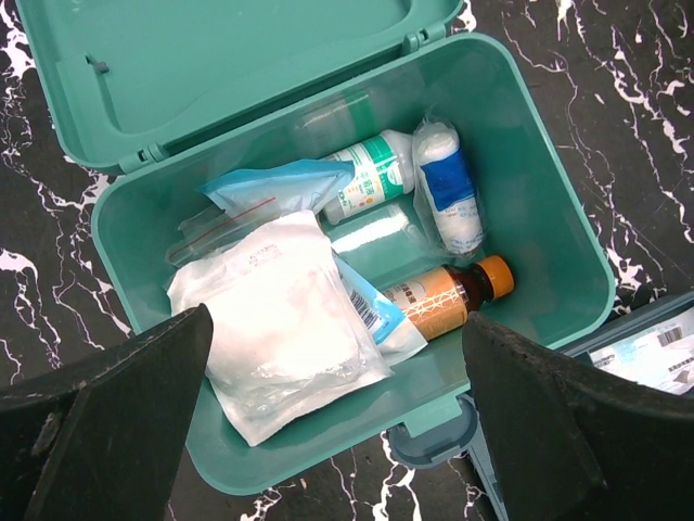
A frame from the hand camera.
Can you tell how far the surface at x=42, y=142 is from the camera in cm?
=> 31.3 cm
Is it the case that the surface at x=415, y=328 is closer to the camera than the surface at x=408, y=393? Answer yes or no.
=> no
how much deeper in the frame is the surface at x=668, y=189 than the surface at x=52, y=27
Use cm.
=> 9.1 cm
